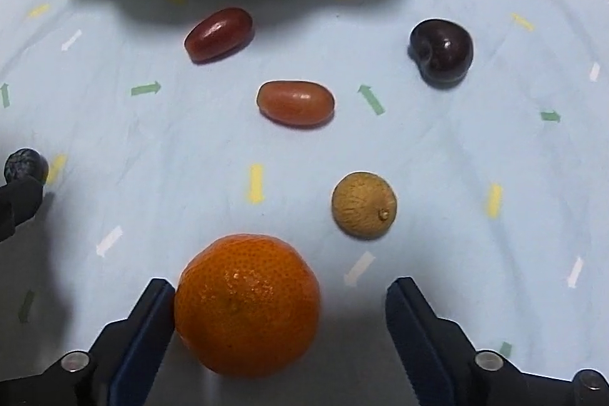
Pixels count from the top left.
Identify the direction, left or right, in which the dark cherry must move to be horizontally centred in the picture.
A) left
B) right
A) left
Hey, can you tell me if the longan is narrower than 4 cm?
A) No
B) Yes
B) Yes
Which direction on screen, down or up, brings the dark cherry to the longan?
A) down
B) up
A) down
